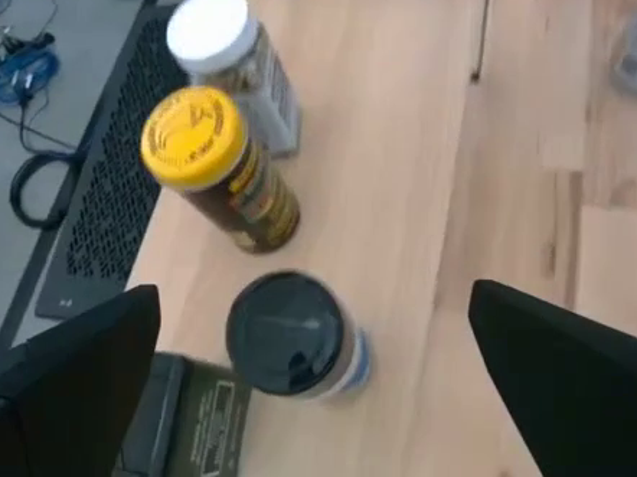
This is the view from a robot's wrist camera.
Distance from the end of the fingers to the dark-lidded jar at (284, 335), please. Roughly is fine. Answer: 2in
